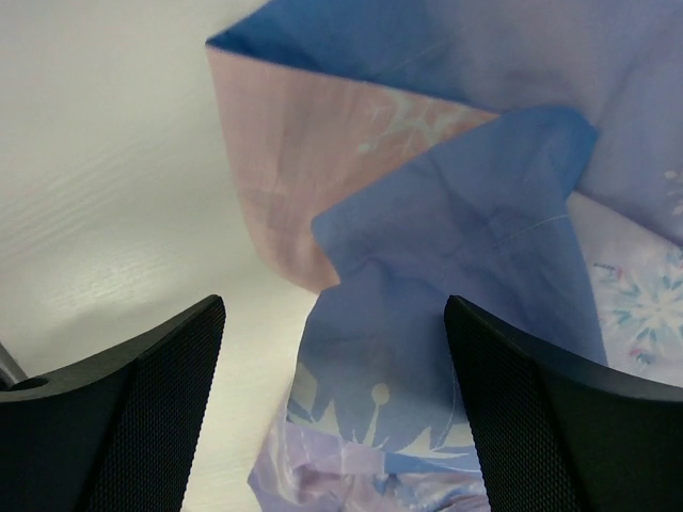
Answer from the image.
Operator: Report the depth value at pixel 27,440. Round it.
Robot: 6 cm
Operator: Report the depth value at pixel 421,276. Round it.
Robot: 18 cm
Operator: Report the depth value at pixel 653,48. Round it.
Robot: 17 cm
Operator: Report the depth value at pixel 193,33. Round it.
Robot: 19 cm
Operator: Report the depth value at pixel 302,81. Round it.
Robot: 18 cm
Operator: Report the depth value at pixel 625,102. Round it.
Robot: 17 cm
